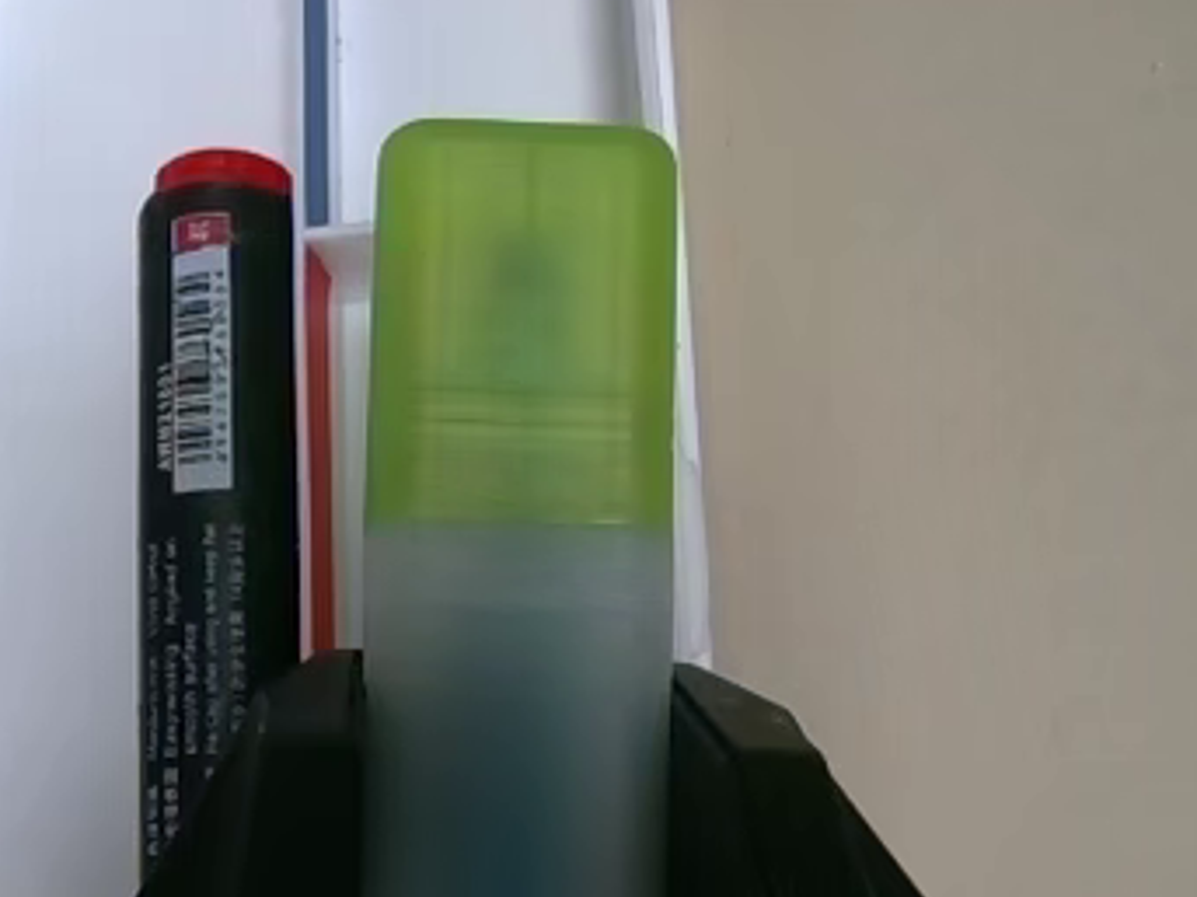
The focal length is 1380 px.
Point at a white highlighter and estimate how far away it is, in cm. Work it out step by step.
Location: (514, 507)
Edges: (369, 687), (669, 692)
Size in the image = sqrt((669 - 369)^2 + (692 - 687)^2) = 300 px
Real size ≈ 2.4 cm
Distance from the camera = focal length * real size / size in the image = 1380 * 2.4 / 300 = 11.0 cm
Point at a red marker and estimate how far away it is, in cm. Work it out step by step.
Location: (218, 546)
Edges: (137, 515), (294, 513)
Size in the image = sqrt((294 - 137)^2 + (515 - 513)^2) = 157 px
Real size ≈ 1.7 cm
Distance from the camera = focal length * real size / size in the image = 1380 * 1.7 / 157 = 14.9 cm
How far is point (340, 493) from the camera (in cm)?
14.9
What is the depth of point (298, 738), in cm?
9.8
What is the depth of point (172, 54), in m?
0.162
